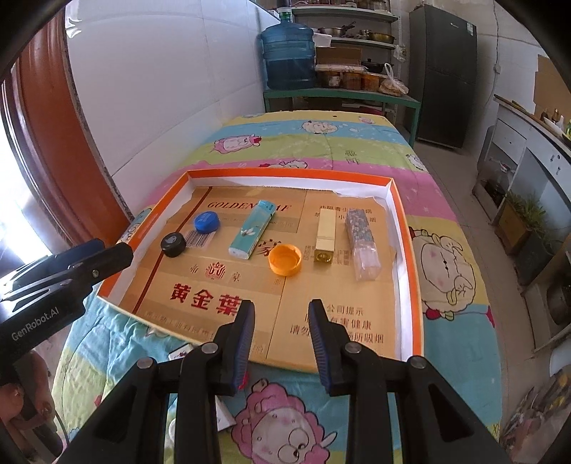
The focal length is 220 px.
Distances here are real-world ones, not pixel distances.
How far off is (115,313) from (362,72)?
1.286m

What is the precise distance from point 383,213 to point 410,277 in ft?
0.351

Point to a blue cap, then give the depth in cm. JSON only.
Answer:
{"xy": [206, 221], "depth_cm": 24.1}

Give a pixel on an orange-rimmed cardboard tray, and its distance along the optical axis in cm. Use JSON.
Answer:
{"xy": [286, 174], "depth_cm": 28.0}

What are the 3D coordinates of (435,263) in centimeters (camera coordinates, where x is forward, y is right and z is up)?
(19.8, 16.6, -1.6)

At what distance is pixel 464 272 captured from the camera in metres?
0.183

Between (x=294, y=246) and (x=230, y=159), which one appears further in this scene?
(x=230, y=159)

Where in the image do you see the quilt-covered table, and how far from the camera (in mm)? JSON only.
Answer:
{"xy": [321, 139], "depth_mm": 415}

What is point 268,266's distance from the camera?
0.690 ft

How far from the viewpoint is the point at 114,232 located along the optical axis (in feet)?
0.936

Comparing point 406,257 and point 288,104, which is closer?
point 406,257

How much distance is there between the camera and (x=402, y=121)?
179.3 cm

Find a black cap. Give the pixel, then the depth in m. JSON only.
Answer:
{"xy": [173, 243], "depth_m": 0.223}

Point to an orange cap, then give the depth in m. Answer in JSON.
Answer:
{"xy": [284, 260], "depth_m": 0.203}

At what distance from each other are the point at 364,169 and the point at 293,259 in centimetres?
22.5

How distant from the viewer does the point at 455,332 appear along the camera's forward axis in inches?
5.74

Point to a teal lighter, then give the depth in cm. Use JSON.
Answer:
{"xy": [252, 234], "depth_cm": 22.4}

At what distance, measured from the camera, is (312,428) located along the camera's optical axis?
0.386ft

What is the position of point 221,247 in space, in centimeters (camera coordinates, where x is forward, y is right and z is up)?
(23.0, -6.8, 0.2)

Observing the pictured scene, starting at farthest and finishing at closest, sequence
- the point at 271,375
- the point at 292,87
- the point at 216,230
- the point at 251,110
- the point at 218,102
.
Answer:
the point at 292,87, the point at 251,110, the point at 218,102, the point at 216,230, the point at 271,375

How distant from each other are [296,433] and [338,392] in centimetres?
10.1

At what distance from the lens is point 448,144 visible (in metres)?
1.530

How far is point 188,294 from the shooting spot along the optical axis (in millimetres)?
198
